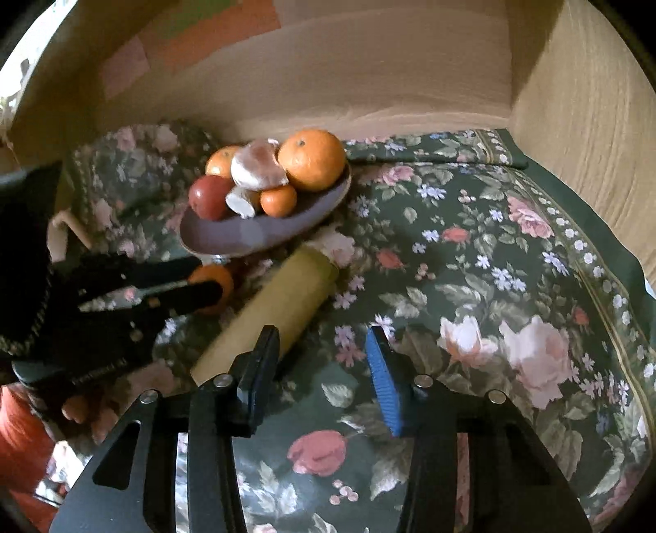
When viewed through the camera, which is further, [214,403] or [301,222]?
[301,222]

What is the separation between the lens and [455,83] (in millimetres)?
239

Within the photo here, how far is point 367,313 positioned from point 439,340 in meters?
0.05

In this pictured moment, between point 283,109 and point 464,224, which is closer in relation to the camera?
point 464,224

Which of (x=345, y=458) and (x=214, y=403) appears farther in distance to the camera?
(x=345, y=458)

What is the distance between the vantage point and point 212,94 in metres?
0.30

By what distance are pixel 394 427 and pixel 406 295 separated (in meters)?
0.10

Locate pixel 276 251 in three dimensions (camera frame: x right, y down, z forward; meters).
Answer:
(-0.037, -0.017, 0.211)

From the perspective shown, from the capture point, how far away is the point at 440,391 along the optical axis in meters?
0.07

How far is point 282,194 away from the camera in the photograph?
0.717ft

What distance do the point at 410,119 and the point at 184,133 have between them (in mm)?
334

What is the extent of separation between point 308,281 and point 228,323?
7.1cm

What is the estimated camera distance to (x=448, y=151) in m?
0.26

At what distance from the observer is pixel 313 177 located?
220mm

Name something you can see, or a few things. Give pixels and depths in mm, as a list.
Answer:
- yellow fruit (279, 304): 143 mm
- floral cloth (472, 287): 144 mm

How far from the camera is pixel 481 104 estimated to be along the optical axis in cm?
24.9

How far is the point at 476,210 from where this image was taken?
0.644ft

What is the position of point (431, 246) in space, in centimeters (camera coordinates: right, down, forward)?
(8.5, -2.0, 18.2)
